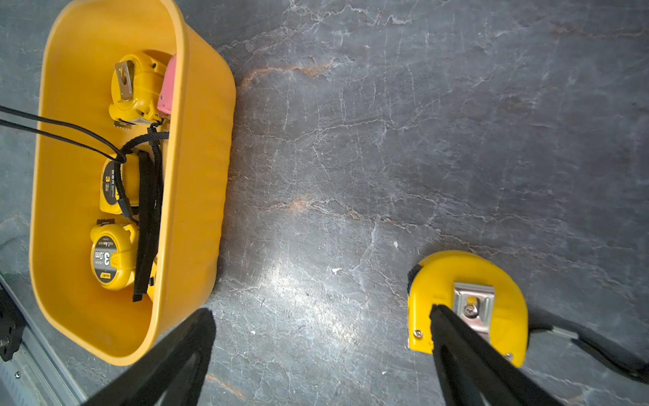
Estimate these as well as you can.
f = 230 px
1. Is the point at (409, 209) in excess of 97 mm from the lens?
Yes
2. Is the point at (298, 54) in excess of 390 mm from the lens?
No
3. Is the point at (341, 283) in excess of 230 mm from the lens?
No
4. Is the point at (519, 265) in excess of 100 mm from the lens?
Yes
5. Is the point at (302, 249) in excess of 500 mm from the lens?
No
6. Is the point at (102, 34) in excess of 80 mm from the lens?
Yes
